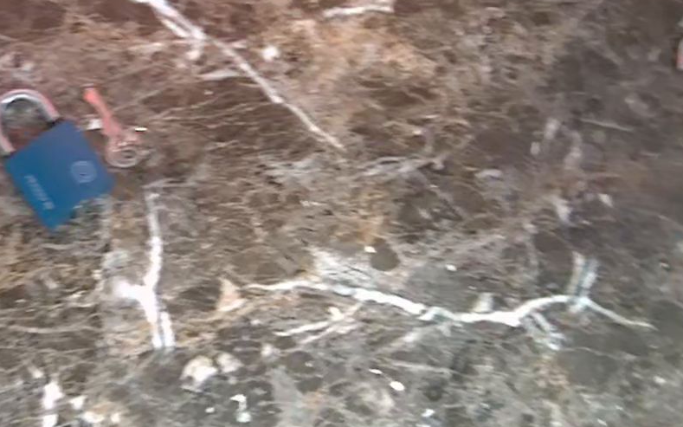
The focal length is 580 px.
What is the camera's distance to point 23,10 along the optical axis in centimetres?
26.5

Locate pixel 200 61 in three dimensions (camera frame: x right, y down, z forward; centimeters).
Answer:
(-7.5, -7.4, 29.8)

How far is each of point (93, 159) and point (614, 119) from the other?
309mm

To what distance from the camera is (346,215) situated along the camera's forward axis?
1.026 feet

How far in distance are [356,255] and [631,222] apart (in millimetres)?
174

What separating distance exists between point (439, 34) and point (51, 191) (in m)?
0.24

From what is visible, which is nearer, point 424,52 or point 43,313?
point 43,313

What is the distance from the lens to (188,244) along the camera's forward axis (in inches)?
10.79

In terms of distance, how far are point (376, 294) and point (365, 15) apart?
0.15 meters

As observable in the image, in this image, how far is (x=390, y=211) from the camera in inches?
12.74

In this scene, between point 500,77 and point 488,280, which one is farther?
point 500,77

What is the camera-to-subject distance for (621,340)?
36.3cm

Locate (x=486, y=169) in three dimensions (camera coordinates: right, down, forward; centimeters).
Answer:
(7.5, -2.2, 35.5)

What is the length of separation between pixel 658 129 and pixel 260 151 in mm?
253

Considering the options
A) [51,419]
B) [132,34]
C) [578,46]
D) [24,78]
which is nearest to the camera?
[51,419]

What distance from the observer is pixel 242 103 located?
0.30 meters

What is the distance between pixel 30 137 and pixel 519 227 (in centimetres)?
26.4

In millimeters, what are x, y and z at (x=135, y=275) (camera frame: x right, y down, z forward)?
(-98, 27, 260)

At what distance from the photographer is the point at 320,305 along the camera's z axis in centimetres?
29.5

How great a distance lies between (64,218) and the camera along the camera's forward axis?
0.24 meters

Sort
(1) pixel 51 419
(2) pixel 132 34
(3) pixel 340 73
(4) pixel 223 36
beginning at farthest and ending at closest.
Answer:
(3) pixel 340 73 → (4) pixel 223 36 → (2) pixel 132 34 → (1) pixel 51 419

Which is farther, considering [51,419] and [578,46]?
[578,46]

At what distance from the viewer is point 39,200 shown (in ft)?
0.78
